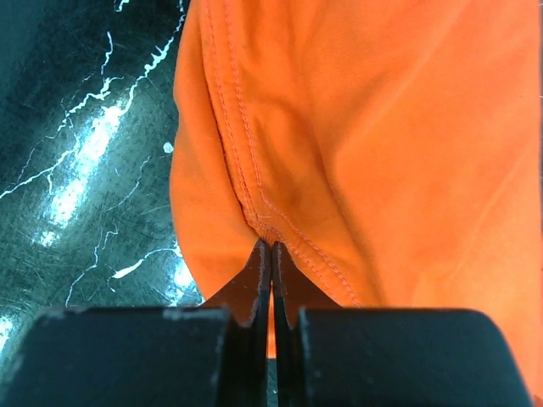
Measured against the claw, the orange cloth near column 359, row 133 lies right.
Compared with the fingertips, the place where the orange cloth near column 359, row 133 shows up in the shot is higher.
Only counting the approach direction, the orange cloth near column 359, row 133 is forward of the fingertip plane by 0.028 m.
